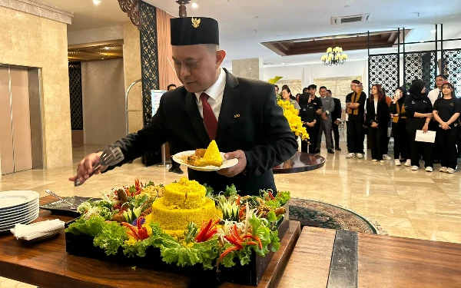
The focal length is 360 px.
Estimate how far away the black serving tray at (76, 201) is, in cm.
154.0
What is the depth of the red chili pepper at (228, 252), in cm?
81.7
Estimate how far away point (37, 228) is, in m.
1.175
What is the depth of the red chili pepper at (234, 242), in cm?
82.9
